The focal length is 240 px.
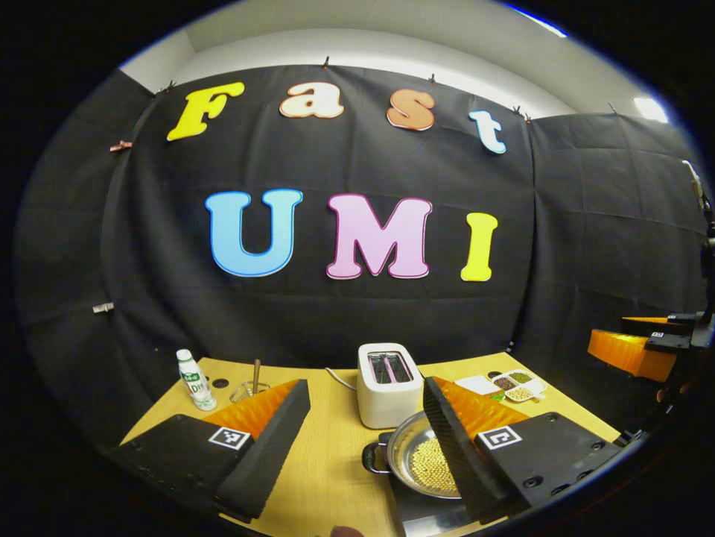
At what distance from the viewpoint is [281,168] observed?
27.97 inches

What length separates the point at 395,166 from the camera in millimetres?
754

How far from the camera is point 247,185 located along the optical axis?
703mm

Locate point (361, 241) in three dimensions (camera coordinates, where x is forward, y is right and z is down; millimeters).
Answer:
(782, 13, -100)

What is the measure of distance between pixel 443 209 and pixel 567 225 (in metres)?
0.612

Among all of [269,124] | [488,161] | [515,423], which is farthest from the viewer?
[488,161]

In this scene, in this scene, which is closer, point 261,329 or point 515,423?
point 515,423

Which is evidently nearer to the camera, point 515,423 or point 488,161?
point 515,423

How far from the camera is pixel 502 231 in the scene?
0.835 metres

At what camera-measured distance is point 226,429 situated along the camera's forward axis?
2.59 inches

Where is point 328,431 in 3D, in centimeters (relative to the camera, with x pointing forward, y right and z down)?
(42.9, -7.3, 42.1)

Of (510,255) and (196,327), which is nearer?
(196,327)

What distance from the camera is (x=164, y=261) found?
2.209 feet

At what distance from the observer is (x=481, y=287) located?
85.9 centimetres

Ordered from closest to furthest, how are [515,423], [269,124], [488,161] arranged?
[515,423] < [269,124] < [488,161]

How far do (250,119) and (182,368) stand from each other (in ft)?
2.961

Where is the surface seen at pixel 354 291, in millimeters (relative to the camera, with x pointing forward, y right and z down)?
(804, -12, 89)

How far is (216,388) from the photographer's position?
535 mm

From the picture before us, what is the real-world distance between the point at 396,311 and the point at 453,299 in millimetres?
229

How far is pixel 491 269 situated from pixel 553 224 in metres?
0.415

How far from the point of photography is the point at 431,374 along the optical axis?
2.153 feet

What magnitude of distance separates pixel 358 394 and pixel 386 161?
0.810 m

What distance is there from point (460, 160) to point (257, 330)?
1035mm
